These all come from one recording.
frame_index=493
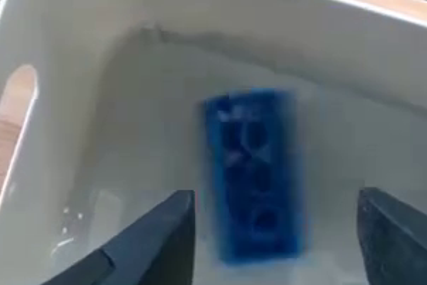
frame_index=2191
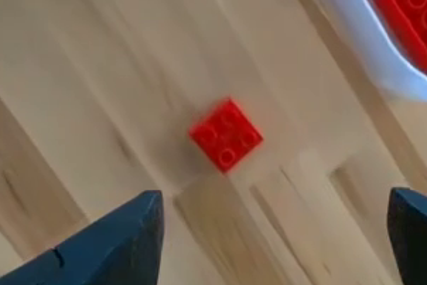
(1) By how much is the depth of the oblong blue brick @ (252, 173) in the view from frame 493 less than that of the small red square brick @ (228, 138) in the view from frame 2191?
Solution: 71 mm
